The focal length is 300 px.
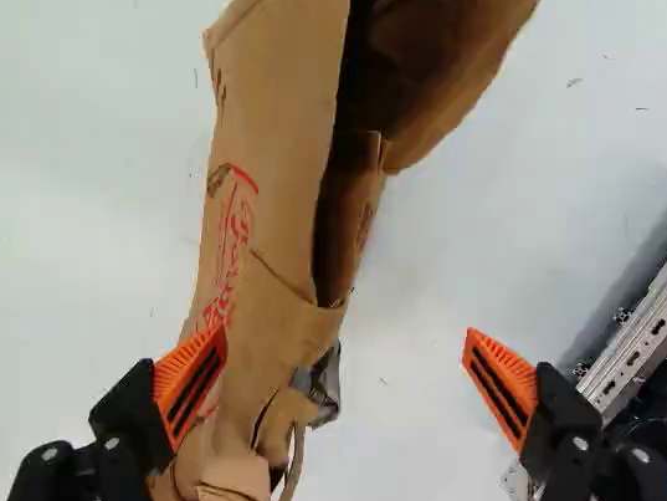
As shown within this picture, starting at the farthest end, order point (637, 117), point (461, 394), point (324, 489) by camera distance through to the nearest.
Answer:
point (324, 489), point (461, 394), point (637, 117)

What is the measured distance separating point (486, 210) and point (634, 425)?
1.095 ft

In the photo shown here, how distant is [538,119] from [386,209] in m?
0.201

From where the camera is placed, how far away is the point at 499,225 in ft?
1.232

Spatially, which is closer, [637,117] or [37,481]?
[37,481]

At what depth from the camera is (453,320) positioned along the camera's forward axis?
1.368ft

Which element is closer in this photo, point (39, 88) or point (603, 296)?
point (39, 88)

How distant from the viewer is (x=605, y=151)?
0.346 meters

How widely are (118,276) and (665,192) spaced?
0.725 metres

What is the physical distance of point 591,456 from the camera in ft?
0.297

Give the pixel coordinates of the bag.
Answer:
(263,257)

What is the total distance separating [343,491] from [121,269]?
1.750 ft

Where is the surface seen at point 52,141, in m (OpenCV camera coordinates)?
(-0.317, -0.123, 0.351)

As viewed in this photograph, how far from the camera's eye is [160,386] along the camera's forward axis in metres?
0.126

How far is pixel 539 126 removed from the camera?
1.114 ft

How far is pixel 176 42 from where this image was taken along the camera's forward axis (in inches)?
12.72

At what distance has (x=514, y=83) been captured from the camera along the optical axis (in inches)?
12.84

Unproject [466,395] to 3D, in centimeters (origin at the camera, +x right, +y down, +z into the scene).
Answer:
(21.8, 23.9, 46.1)
